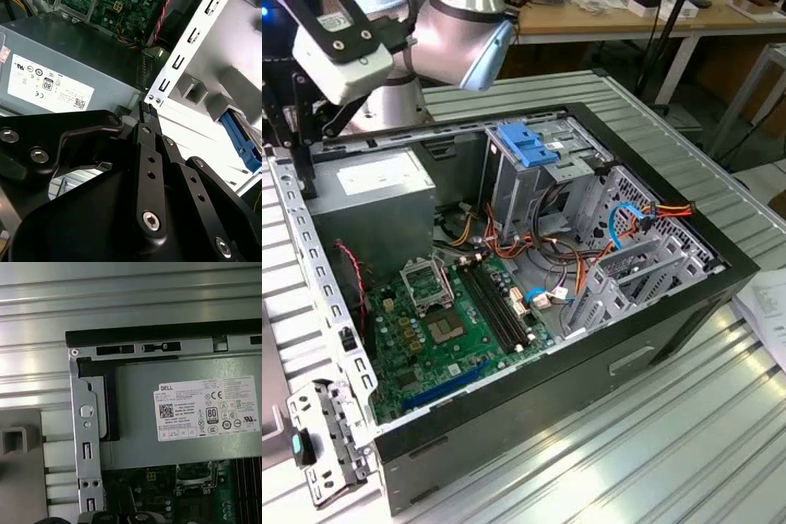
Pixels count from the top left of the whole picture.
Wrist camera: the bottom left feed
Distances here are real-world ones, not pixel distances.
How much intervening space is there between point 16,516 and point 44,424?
0.386 feet

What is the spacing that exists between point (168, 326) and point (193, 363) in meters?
0.034

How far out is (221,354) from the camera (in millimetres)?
224

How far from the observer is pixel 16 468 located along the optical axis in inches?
13.84

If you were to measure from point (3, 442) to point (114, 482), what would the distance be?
138 millimetres

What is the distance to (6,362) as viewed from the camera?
358mm

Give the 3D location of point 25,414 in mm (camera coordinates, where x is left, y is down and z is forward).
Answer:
(132, 27, 355)

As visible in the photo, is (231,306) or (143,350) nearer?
(143,350)

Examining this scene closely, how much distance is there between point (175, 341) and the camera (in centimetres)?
21.3

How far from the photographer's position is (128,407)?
217 millimetres

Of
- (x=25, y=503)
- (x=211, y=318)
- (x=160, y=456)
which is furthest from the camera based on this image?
(x=211, y=318)

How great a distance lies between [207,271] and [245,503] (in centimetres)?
29.6

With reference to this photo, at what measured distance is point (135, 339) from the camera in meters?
0.209

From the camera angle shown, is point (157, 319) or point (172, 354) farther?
point (157, 319)

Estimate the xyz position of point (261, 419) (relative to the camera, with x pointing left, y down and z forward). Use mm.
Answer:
(-97, 20, 231)

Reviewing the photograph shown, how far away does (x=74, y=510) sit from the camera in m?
0.366

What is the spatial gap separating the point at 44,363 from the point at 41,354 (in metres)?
0.011

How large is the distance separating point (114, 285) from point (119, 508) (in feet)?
1.026

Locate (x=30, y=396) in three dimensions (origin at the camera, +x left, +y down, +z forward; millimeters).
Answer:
(127, 5, 361)

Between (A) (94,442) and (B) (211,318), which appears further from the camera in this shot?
(B) (211,318)

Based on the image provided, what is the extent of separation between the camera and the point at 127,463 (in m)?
0.217

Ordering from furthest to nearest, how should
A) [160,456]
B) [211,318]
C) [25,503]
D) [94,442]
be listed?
[211,318] > [25,503] > [160,456] > [94,442]

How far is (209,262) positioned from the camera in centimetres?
39.5
